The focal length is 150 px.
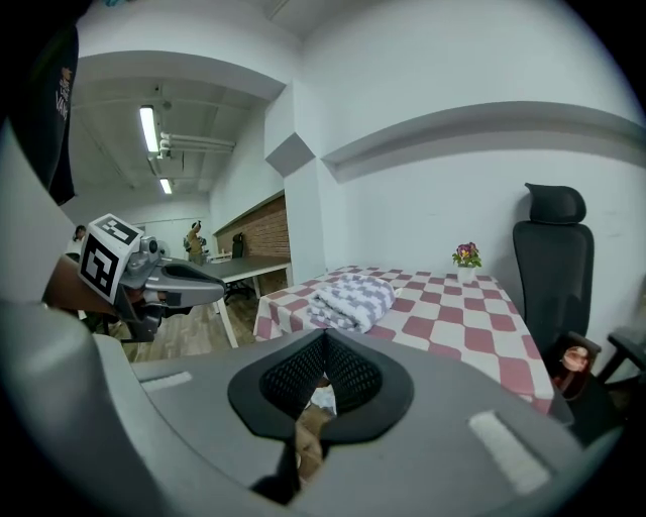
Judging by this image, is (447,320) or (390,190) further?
(390,190)

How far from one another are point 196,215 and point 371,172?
19.330ft

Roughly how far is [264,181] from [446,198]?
1662 mm

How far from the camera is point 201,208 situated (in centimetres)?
431.6

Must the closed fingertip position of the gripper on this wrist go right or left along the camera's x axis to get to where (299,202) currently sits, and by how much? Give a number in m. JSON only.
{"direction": "left", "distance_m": 0.181}

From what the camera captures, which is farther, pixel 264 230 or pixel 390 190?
pixel 264 230

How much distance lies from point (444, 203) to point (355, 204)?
524 millimetres

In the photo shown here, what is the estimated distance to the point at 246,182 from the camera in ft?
6.253

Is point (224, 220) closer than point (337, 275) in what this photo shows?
No

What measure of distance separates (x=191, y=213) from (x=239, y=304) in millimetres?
4306

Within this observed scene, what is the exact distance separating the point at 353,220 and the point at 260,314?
0.779 metres

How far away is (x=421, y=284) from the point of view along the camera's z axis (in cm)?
54.2

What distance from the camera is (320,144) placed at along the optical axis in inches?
34.28

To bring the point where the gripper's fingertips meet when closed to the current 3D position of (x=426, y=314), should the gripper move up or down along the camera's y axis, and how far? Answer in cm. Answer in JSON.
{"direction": "down", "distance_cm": 10.2}

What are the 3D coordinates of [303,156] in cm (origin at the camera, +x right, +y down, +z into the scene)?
(-14.6, -66.7, 90.7)

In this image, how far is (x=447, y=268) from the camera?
0.639 meters

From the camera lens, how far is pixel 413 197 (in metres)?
0.708

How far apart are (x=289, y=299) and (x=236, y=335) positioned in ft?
4.667

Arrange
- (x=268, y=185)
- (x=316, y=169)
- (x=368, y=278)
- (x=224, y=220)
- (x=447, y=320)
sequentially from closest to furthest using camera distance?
1. (x=447, y=320)
2. (x=368, y=278)
3. (x=316, y=169)
4. (x=268, y=185)
5. (x=224, y=220)

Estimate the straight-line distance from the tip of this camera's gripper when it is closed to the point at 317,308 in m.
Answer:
0.298

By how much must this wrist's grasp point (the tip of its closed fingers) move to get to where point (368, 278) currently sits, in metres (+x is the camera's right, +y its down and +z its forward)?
(0.135, 0.013, 0.324)

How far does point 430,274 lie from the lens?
63.9cm

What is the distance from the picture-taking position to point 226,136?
87.02 inches

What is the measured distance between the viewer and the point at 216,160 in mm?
2919

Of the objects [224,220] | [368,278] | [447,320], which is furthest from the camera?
[224,220]

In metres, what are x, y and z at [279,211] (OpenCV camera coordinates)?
(-0.529, -0.506, 1.668)

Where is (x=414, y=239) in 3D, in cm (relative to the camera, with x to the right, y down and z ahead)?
(47.7, -8.4, 74.2)
